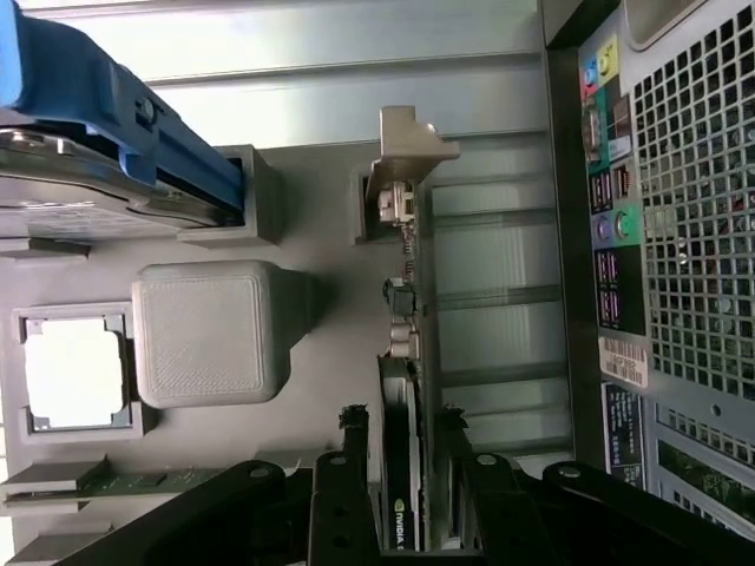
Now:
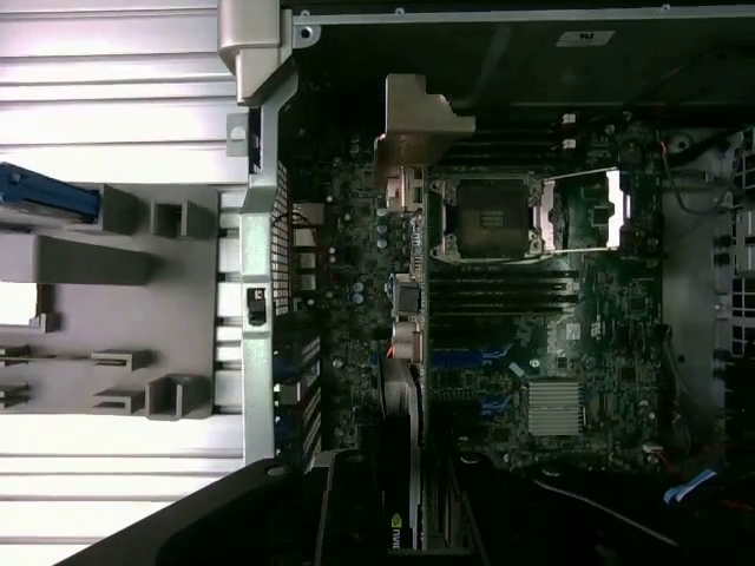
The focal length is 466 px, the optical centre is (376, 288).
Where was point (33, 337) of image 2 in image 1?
[118, 446]
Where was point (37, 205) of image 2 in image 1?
[169, 190]
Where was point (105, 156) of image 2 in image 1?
[212, 106]
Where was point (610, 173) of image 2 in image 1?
out of view
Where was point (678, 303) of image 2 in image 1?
out of view
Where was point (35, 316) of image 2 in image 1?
[123, 408]
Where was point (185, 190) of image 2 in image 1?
[369, 157]
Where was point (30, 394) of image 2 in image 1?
hidden
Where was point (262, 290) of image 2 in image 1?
out of view
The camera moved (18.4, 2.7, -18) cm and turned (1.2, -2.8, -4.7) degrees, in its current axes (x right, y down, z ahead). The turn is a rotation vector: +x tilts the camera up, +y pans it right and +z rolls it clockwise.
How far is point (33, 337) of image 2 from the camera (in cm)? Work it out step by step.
Same point in image 1: (118, 446)
Lens distortion: small
With the camera's turn undone = (118, 446) rotated by (-1.2, 2.8, 4.7) degrees = (133, 432)
Disparity in x = 133 - 33 = 100 px
Pixels from centre = 133 - 376 = -243 px
Depth = (focal length * move right - pixels from centre * move ahead) / disparity = (466 * 18.4 - (-243) * (-18)) / 100 = (8574.4 - 4374) / 100 = 4200.4 / 100 = 42.0 cm
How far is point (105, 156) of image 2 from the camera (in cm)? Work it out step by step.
Same point in image 1: (212, 106)
Lens distortion: small
With the camera's turn undone = (212, 106) rotated by (-1.2, 2.8, 4.7) degrees = (253, 108)
Disparity in x = 253 - 105 = 148 px
Pixels from centre = 253 - 376 = -123 px
Depth = (focal length * move right - pixels from centre * move ahead) / disparity = (466 * 18.4 - (-123) * (-18)) / 148 = (8574.4 - 2214) / 148 = 6360.4 / 148 = 43.0 cm
